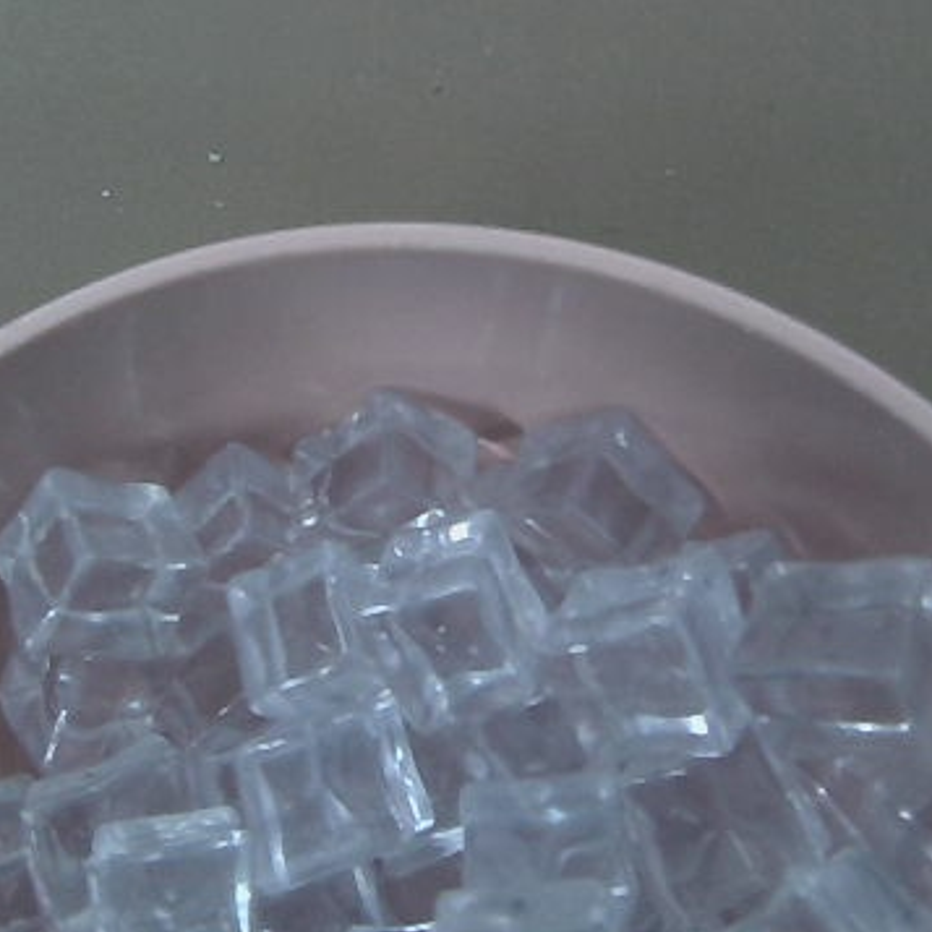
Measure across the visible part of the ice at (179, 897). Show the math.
True size ≈ 2.3 cm
Edge pixels: (94, 905), (250, 891)
Size in the image = √((250 - 94)² + (905 - 891)²) = 157 px
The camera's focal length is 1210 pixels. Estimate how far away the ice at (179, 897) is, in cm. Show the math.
Distance = focal length × true size / size in the image = 1210 × 2.3 / 157 = 17.7 cm
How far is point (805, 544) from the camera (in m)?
0.177
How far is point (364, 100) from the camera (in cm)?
25.7
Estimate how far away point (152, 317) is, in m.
0.158
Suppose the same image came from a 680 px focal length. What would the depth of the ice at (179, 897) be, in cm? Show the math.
Distance = focal length × true size / size in the image = 680 × 2.3 / 157 = 10.0 cm
